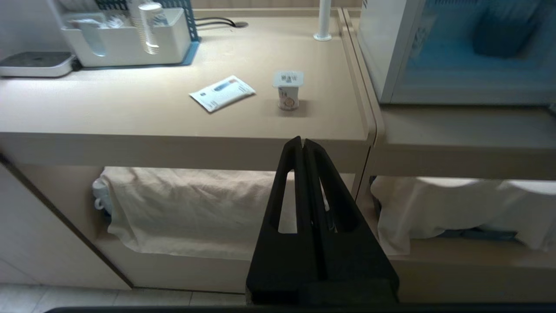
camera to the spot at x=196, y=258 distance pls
~93.4 centimeters
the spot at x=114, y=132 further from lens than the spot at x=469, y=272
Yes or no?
no
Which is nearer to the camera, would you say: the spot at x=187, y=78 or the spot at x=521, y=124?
the spot at x=521, y=124
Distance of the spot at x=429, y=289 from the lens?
~101.0 centimeters
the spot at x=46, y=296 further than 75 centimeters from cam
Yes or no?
yes
